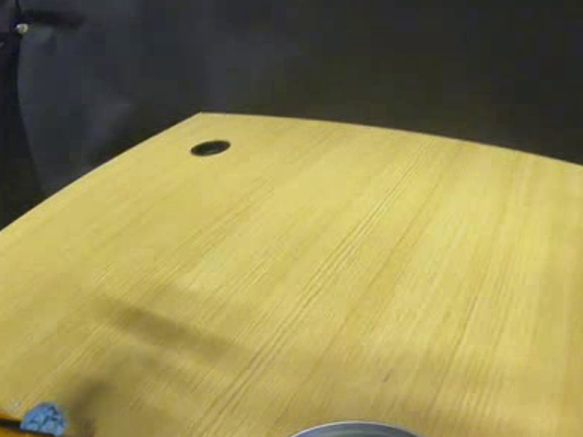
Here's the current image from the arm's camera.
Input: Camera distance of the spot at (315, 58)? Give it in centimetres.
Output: 64.1 cm.
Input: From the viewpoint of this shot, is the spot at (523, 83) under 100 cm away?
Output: Yes.
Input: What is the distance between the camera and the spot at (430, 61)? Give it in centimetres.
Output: The depth is 56.5 cm.
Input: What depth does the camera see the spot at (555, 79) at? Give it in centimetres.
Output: Somewhere near 49.5 cm.
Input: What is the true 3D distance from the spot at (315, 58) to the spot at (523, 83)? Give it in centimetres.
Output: It comes to 26.4 cm.
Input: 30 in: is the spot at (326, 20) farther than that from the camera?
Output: No.
